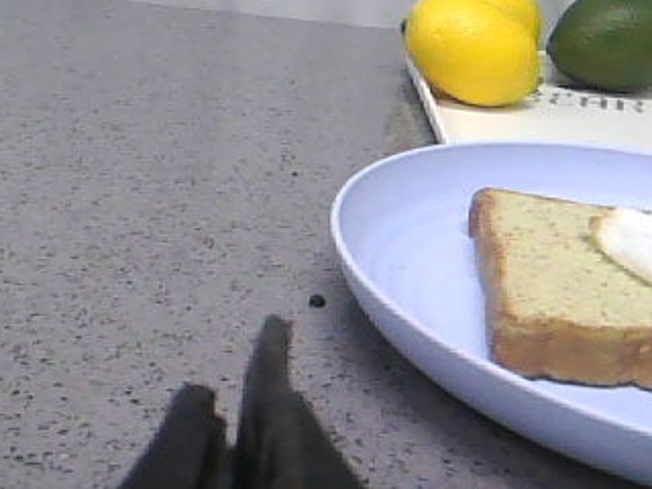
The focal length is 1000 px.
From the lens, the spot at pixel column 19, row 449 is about 25 centimetres away.
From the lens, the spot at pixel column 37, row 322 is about 31 centimetres away.
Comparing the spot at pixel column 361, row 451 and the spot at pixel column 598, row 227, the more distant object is the spot at pixel column 598, row 227.
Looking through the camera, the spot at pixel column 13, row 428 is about 25 centimetres away.
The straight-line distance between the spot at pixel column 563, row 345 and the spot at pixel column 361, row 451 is 7 centimetres.
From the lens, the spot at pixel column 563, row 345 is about 30 centimetres away.
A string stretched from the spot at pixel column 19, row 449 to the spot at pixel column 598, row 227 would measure 21 centimetres.
